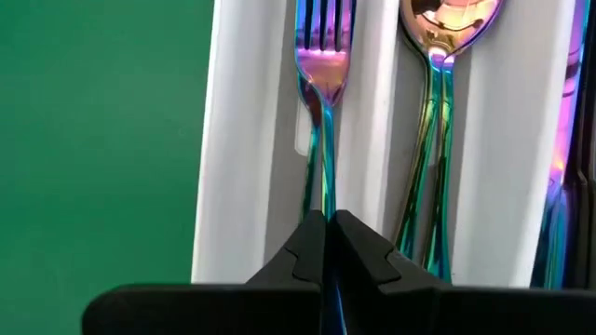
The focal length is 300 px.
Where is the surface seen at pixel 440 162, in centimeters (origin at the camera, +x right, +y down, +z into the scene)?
(6.5, -0.3, 13.8)

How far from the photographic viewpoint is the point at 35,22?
0.549 feet

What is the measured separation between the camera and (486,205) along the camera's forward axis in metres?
0.130

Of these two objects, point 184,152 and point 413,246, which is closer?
point 413,246

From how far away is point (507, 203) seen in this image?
0.119 metres

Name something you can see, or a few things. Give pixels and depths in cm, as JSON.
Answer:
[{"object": "spoon", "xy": [438, 37], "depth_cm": 12.7}, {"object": "fork", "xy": [321, 55], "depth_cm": 12.9}]

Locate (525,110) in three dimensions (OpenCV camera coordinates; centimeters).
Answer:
(8.7, -2.3, 11.4)

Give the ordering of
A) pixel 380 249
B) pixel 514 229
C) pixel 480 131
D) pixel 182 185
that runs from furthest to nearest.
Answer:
pixel 182 185 > pixel 480 131 > pixel 514 229 > pixel 380 249

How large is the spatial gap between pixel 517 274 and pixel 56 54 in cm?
24.7

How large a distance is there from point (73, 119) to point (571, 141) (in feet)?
0.802

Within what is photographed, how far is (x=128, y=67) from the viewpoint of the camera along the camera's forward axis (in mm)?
164

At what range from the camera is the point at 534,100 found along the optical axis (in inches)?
4.36

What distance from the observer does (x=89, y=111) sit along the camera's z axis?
0.540 feet

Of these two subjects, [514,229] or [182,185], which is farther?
[182,185]

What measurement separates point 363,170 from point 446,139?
0.041m

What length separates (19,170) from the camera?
167 mm

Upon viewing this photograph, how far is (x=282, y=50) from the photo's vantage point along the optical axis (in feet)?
0.478

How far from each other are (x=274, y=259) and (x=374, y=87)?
0.291 ft
